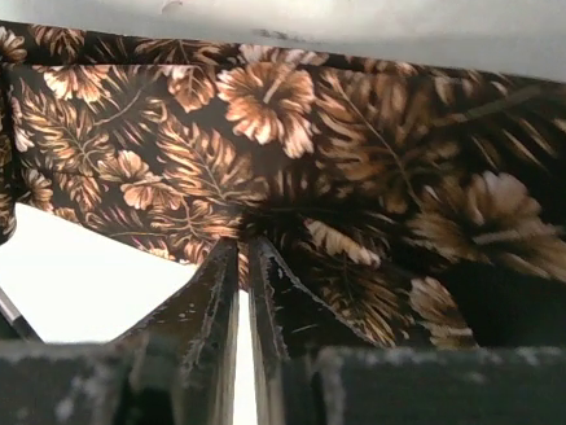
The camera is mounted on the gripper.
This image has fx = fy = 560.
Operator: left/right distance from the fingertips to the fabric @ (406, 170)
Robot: 1.2 inches to the right
